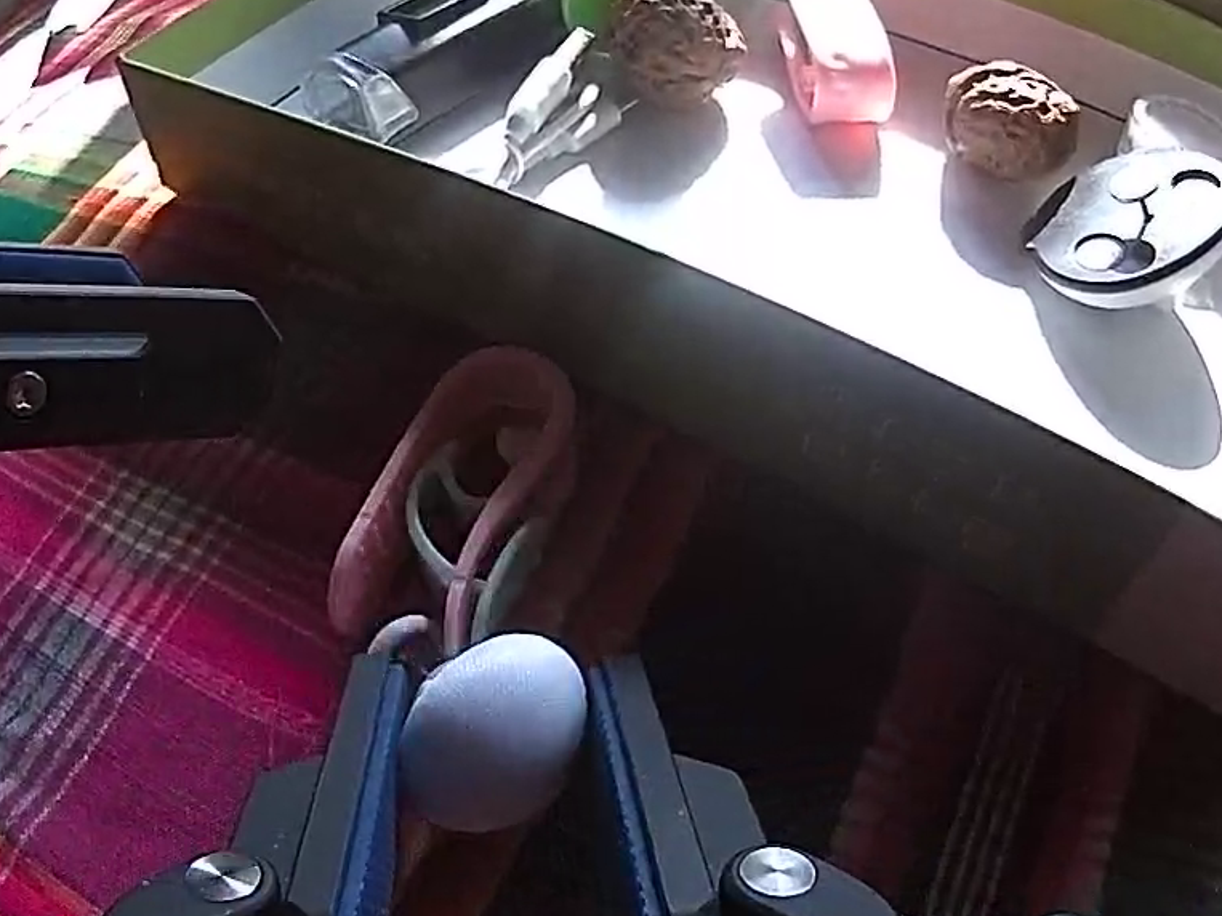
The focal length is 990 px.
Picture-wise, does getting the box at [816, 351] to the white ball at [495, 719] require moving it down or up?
down
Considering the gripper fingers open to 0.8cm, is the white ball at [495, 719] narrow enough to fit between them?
nope
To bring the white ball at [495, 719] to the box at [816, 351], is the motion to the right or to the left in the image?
right
